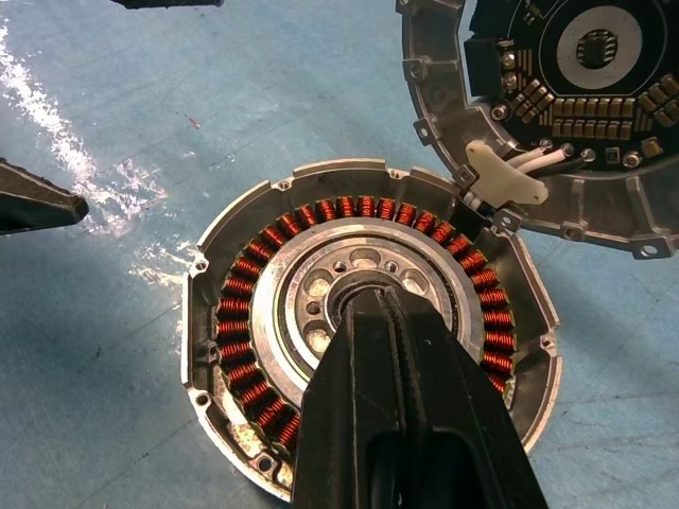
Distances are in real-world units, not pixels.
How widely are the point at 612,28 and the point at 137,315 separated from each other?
152mm

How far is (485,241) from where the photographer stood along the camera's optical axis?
0.13 meters

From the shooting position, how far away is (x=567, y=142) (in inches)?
4.06

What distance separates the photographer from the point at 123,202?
167 mm

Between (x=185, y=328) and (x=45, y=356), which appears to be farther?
(x=45, y=356)

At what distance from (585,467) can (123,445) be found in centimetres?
13.7

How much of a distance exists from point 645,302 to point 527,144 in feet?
0.30

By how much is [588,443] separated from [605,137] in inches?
3.61

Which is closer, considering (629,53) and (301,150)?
(629,53)

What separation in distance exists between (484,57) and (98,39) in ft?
0.70

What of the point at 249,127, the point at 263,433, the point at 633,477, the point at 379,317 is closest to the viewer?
the point at 379,317

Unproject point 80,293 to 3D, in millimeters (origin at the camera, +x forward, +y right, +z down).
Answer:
(145, -89, 14)

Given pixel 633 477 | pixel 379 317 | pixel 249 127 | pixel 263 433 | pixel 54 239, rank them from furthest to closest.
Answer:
pixel 249 127 → pixel 54 239 → pixel 633 477 → pixel 263 433 → pixel 379 317

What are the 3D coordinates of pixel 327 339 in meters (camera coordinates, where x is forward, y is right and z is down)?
(0.115, -0.002, 0.023)

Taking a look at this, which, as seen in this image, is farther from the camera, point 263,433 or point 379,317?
point 263,433

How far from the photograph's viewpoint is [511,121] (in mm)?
110

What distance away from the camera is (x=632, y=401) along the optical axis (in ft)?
0.44

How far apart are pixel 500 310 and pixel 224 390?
7.9 cm

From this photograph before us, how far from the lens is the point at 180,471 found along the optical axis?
0.390 feet

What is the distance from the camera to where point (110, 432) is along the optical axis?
0.404 feet

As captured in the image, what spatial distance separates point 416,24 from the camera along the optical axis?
0.352ft

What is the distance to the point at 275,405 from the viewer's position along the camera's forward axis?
104 mm

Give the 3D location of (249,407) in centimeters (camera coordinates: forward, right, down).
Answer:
(10.4, -2.1, 3.8)
